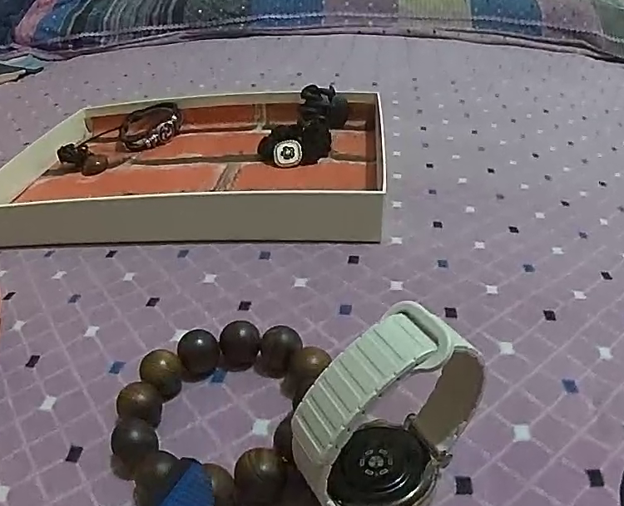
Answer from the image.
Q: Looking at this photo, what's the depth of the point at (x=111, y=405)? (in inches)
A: It's 8.3 in away.
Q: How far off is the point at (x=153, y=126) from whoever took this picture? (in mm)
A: Roughly 526 mm.
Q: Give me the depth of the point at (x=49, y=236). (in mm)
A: The depth is 335 mm.
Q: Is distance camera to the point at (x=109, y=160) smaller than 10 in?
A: no
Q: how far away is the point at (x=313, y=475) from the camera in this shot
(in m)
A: 0.147 m.
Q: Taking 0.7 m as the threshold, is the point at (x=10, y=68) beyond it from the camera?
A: yes
